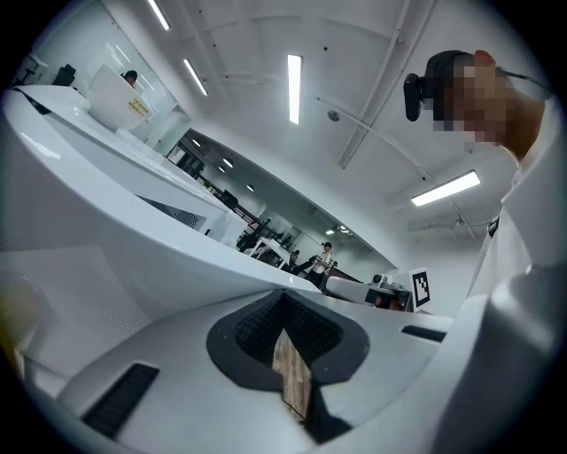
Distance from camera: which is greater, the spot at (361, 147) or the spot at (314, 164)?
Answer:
The spot at (314, 164).
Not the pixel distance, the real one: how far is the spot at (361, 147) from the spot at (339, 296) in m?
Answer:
3.30m.
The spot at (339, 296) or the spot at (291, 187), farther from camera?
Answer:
The spot at (291, 187).
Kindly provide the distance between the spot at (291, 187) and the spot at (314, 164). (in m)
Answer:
0.90m.
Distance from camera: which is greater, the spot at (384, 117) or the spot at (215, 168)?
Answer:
The spot at (215, 168).
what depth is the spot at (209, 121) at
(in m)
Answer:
3.72m.
